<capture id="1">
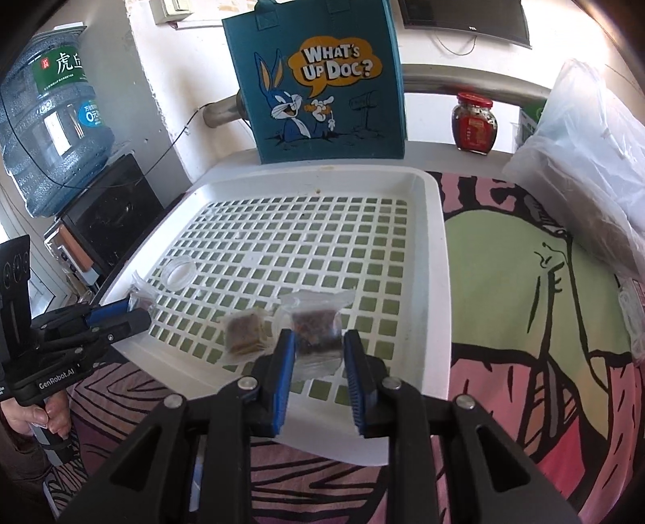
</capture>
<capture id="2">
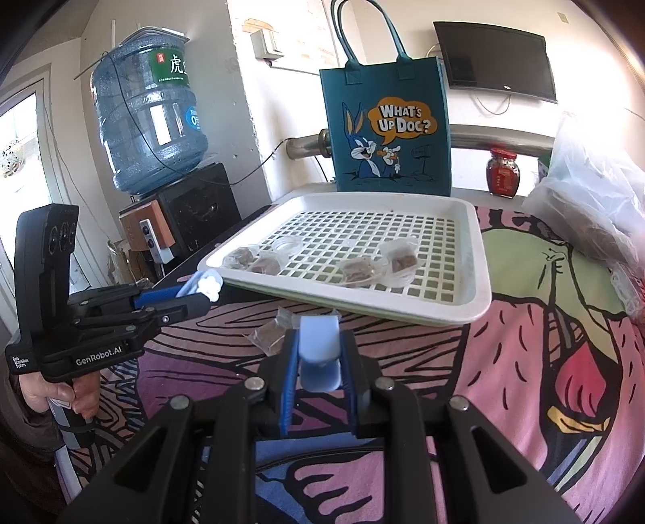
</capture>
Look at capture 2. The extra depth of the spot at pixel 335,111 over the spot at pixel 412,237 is 15 cm.
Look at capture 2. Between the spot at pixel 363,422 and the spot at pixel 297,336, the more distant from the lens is the spot at pixel 297,336.
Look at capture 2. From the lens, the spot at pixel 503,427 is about 10 cm away.
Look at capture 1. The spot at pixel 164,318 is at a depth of 19 cm.
